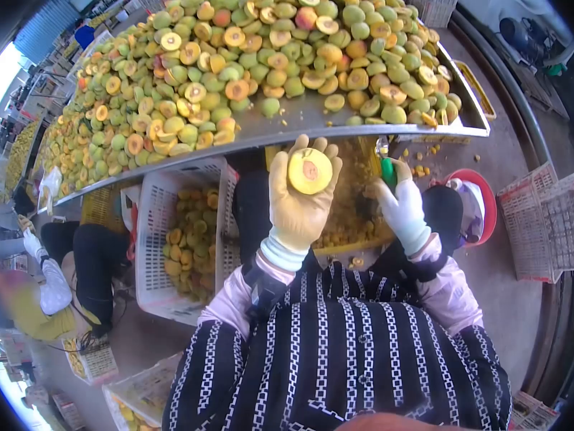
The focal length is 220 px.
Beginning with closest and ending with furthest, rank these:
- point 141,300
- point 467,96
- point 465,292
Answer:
point 465,292 < point 467,96 < point 141,300

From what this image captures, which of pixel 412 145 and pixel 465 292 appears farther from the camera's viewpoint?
pixel 412 145

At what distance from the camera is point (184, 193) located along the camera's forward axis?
0.910m

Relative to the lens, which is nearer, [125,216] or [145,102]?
[145,102]

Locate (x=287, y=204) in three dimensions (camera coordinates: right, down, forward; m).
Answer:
(0.000, -0.014, 0.280)

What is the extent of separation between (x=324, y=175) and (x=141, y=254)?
0.715m

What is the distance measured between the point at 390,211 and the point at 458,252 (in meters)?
0.779

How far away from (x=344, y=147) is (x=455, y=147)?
0.627m

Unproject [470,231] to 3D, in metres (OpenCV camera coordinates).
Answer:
(0.562, 0.048, 0.501)

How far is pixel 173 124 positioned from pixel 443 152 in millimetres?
1134

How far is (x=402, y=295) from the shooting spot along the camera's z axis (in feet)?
1.241

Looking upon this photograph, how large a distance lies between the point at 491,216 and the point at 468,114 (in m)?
0.357

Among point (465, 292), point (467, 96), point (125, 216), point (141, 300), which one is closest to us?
point (465, 292)

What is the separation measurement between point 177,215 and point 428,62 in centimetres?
110.8

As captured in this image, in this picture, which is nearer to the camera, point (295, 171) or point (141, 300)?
point (295, 171)

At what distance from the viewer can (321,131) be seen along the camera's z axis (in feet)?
1.509

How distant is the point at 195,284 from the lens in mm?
805

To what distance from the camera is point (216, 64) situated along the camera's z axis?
45.8cm

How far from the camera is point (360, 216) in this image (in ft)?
2.328

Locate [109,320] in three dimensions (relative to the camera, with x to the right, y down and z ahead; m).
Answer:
(-0.838, 0.493, 0.691)

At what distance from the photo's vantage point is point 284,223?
0.917 ft

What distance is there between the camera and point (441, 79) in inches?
17.79

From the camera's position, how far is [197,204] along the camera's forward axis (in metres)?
0.886
